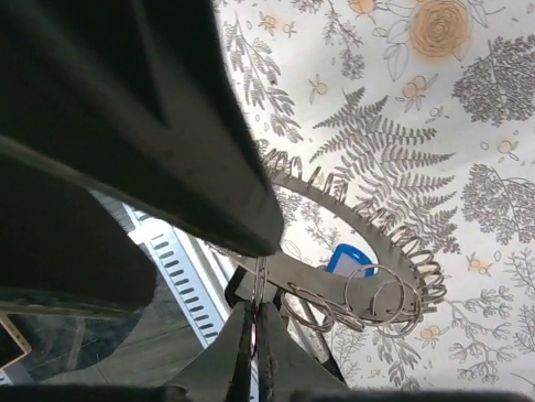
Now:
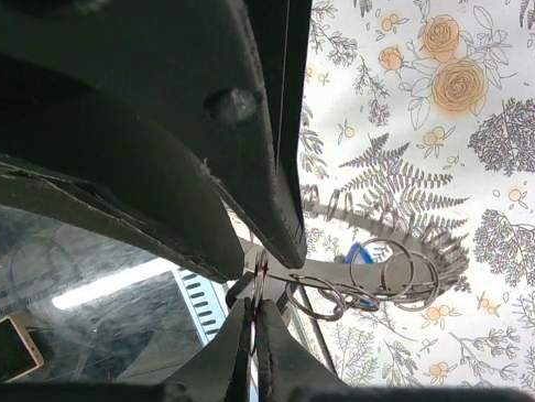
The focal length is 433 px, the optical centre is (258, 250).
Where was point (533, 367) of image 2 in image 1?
[527, 325]
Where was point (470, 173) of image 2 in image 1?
[456, 126]
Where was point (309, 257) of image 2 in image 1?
[289, 230]
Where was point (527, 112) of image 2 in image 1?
[517, 53]
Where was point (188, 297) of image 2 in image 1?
[168, 276]
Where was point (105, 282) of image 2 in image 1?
hidden
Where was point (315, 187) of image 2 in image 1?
[289, 153]
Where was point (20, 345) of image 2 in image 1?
[4, 334]
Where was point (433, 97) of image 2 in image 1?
[411, 42]
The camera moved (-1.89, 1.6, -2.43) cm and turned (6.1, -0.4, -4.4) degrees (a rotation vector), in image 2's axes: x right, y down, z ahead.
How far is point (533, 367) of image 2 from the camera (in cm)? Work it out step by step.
Match in image 1: (527, 325)
Lens distortion: small
Without the rotation = (527, 325) rotated by (-6.1, 0.4, 4.4) degrees = (530, 395)
Shift in y = 395 − 367 = 28 px
Pixels from centre = 395 − 250 = 145 px
Depth = (focal length × move down − pixels from centre × move ahead) / shift = (433 × 1.6 − 145 × (-2.43)) / 28 = (692.8 − (-352.35)) / 28 = 1045.15 / 28 = 37.3 cm
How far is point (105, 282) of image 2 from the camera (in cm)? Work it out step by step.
Match in image 1: hidden, so can't triangulate
Depth ≈ 50.8 cm
